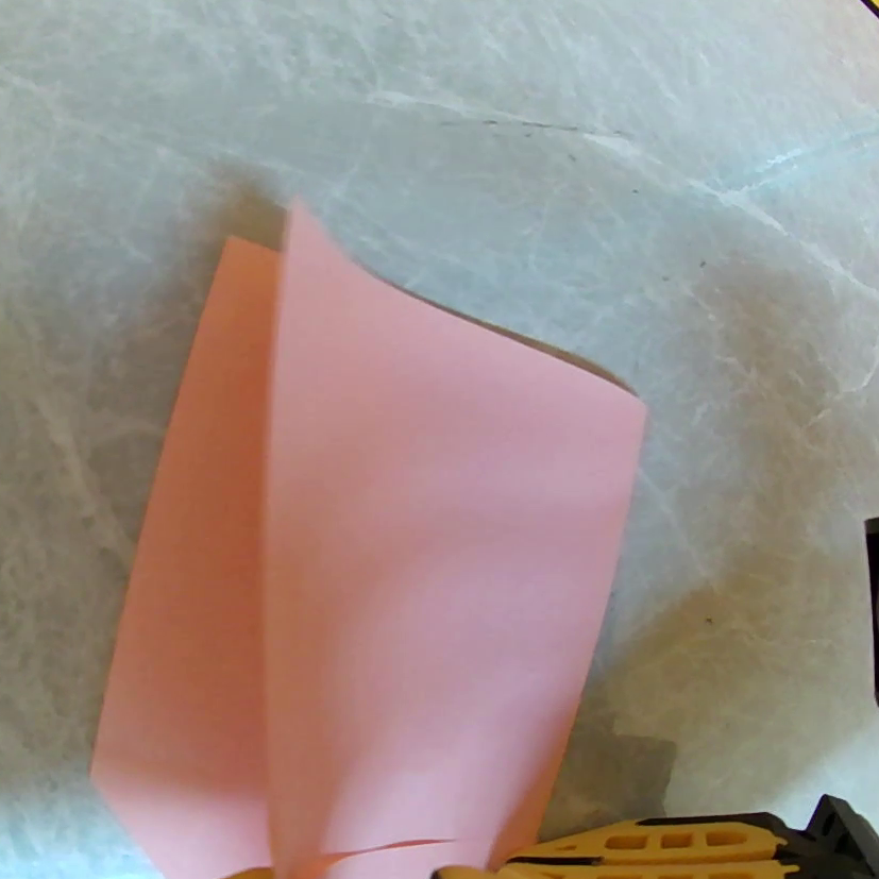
Operator: Which way is the paper at (386, 521), left or right of the gripper jaws?
Robot: right
Operator: The paper at (386, 521) relative to the end effector axis, up/down, as seen from the wrist camera (inches)? Use signs: + is up.
Robot: 1.0
